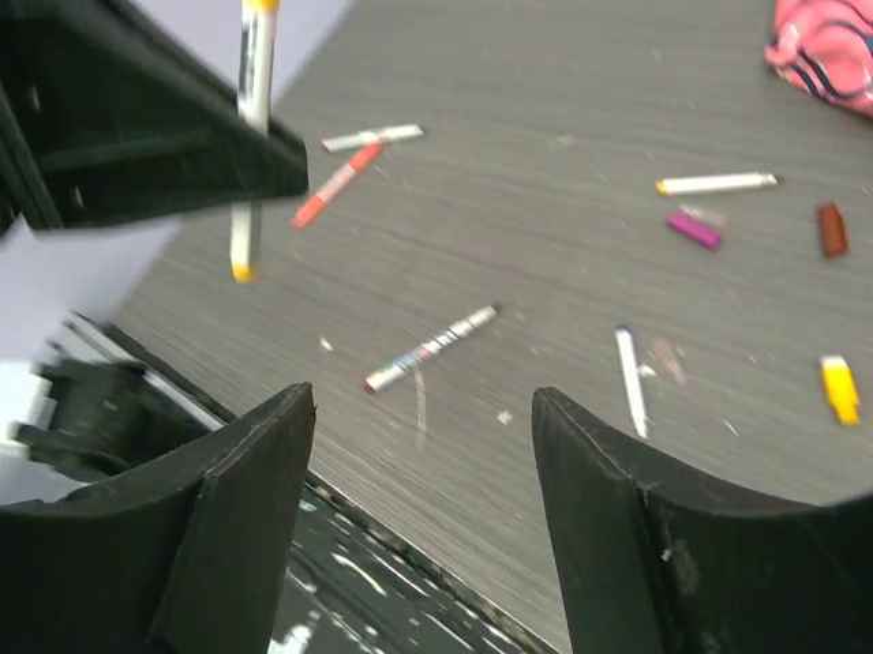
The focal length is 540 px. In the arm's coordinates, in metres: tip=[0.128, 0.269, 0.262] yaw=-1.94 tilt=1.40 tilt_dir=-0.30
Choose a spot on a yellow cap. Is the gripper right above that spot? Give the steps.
Yellow cap: pixel (838, 380)
Where the gripper would land: (575, 531)
Gap right in the image ≈ 0.170 m
Gap up in the image ≈ 0.074 m
Image right, in the arm's axes = (cos(yaw), sin(yaw)) = (cos(-1.94), sin(-1.94)) = (-0.361, -0.933)
Image up, in the arm's axes = (-sin(yaw), cos(yaw)) = (0.933, -0.361)
Move = gap right × image right + gap up × image up = 0.170 × (-0.361, -0.933) + 0.074 × (0.933, -0.361) = (0.008, -0.185) m
Goal = tip + move = (0.128, 0.269) + (0.008, -0.185) = (0.136, 0.084) m
Distance to move = √(0.008² + (-0.185)²) = 0.185 m
Lined up (within 0.02 m)? 0.185 ≥ 0.02, so no
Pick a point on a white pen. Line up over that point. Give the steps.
White pen: pixel (746, 180)
Where the gripper would land: (575, 531)
Gap right in the image ≈ 0.166 m
Gap up in the image ≈ 0.245 m
Image right, in the arm's axes = (cos(yaw), sin(yaw)) = (cos(-1.94), sin(-1.94)) = (-0.361, -0.933)
Image up, in the arm's axes = (-sin(yaw), cos(yaw)) = (0.933, -0.361)
Move = gap right × image right + gap up × image up = 0.166 × (-0.361, -0.933) + 0.245 × (0.933, -0.361) = (0.169, -0.243) m
Goal = tip + move = (0.128, 0.269) + (0.169, -0.243) = (0.297, 0.026) m
Distance to move = √(0.169² + (-0.243)²) = 0.296 m
Lined up before moving (within 0.02 m)? 0.296 ≥ 0.02, so no
